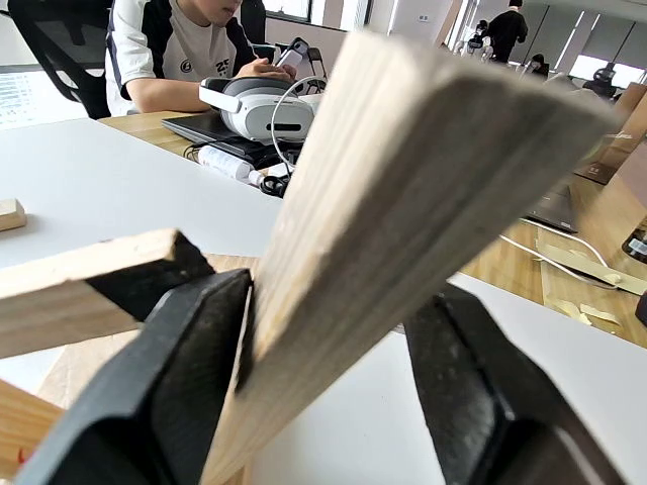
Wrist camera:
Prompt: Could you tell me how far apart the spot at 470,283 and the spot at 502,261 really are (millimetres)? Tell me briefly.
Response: Around 84 millimetres, point to point.

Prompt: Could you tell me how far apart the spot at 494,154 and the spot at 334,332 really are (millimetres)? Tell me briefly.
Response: Around 45 millimetres, point to point.

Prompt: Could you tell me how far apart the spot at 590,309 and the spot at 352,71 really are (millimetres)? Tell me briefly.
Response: Around 408 millimetres, point to point.

